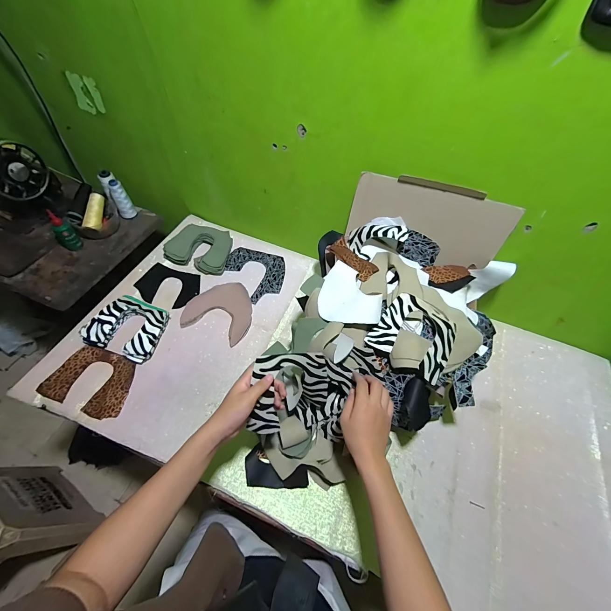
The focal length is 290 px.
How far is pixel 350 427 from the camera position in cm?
43.8

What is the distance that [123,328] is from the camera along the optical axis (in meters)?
0.673

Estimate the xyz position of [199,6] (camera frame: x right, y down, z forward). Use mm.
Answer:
(-178, -501, 482)

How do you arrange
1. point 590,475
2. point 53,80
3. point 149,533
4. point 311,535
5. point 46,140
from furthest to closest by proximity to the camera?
1. point 46,140
2. point 53,80
3. point 590,475
4. point 311,535
5. point 149,533

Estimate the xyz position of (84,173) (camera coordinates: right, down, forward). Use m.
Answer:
(-0.688, -0.411, 0.893)

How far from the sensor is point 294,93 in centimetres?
53.0

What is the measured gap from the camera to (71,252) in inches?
30.87

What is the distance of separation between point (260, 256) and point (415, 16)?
1.891ft

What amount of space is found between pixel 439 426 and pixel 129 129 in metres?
1.039

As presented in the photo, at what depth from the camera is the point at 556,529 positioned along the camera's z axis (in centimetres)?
50.8

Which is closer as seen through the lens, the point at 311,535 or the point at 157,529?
the point at 157,529

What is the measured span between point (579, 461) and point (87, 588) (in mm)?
791

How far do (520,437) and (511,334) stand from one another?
9.74 inches

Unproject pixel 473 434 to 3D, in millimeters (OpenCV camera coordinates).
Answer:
(344, 265, 589)

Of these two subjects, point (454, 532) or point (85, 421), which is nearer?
point (454, 532)

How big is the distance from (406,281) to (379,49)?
0.375m

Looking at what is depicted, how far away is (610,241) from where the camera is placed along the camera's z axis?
51.1cm

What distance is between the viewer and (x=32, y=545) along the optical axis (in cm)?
74.7

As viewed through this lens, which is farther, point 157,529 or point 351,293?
point 351,293

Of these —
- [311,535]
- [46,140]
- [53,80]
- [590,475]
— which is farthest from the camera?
[46,140]

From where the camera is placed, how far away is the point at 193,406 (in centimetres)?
60.1

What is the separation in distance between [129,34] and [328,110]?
1.394 feet

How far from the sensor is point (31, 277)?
73.5 cm
